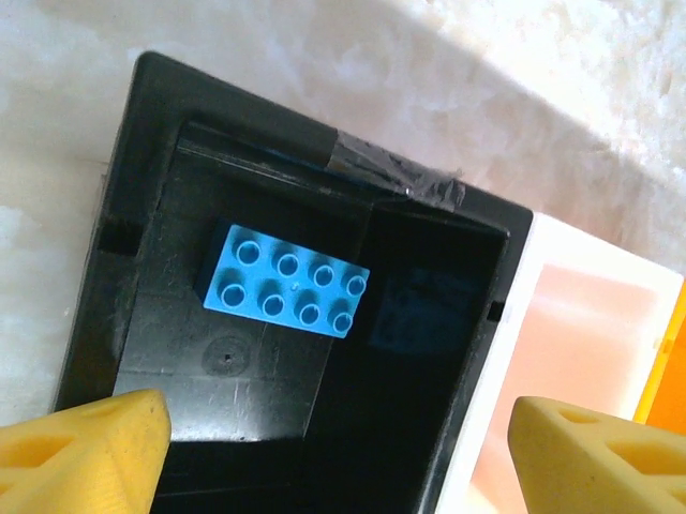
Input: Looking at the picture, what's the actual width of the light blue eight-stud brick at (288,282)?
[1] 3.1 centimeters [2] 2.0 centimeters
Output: 1
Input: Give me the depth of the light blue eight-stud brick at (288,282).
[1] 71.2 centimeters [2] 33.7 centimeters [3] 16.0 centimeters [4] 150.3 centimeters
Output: 3
